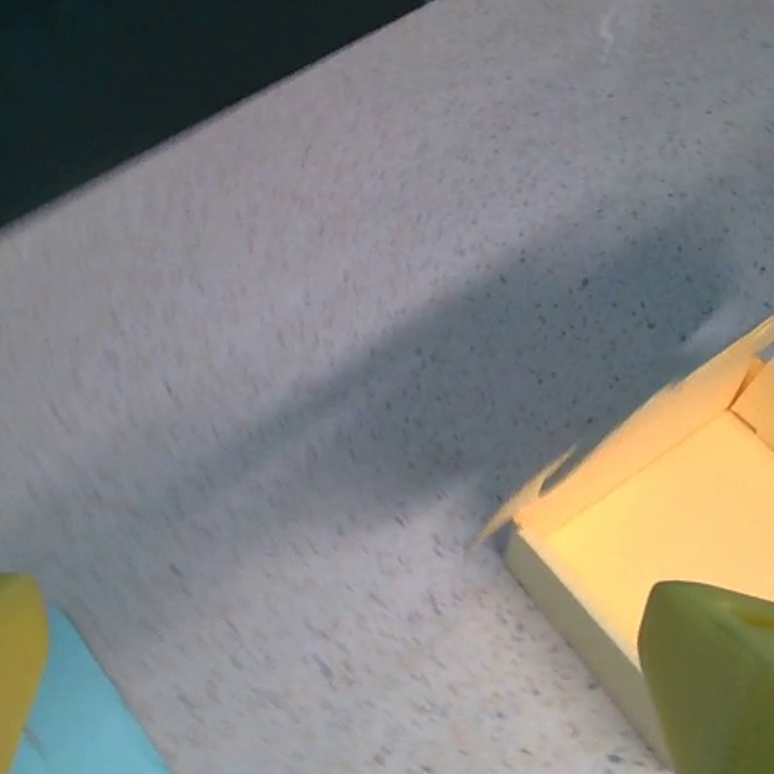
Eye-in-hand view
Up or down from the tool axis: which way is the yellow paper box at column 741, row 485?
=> Shift down.
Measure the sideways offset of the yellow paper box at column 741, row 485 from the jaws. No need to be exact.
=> 19 cm right or so.
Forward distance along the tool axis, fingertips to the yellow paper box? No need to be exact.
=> About 20 cm, forward only.
